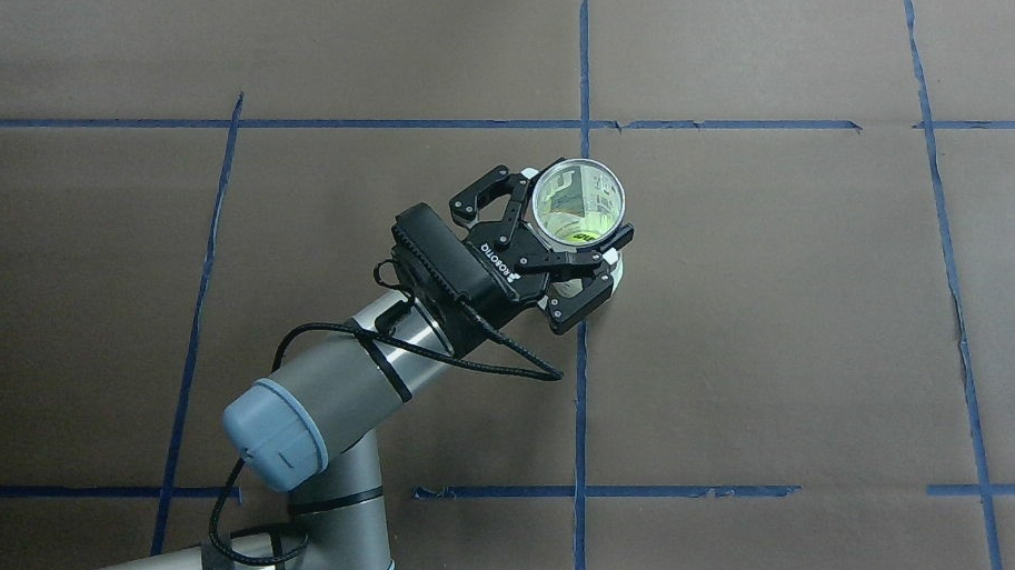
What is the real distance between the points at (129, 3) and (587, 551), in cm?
83.2
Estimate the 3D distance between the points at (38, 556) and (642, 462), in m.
0.576
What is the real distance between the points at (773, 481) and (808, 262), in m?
0.232
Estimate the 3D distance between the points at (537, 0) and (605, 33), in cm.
9.7
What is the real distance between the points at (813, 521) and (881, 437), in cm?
10.9
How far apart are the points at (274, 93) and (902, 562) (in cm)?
83.4
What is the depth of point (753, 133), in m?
0.896
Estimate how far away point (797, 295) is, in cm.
82.8
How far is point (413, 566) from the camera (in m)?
0.734
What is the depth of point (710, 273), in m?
0.837
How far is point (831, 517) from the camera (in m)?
0.753
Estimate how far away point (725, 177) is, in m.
0.880
